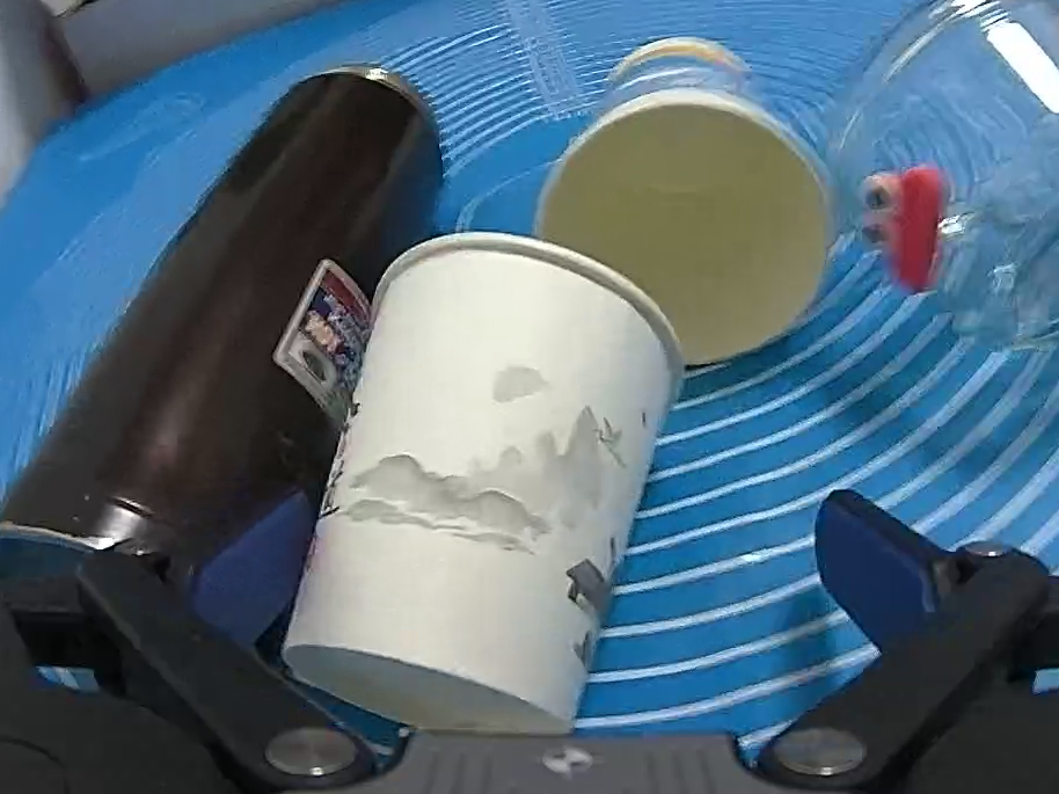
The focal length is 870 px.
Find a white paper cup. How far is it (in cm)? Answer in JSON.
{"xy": [486, 500], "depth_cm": 13.0}
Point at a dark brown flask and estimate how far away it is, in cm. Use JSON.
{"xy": [220, 349], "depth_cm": 16.7}
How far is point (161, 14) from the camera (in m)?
0.55
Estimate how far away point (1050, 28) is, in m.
0.17
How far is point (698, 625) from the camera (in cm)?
15.8
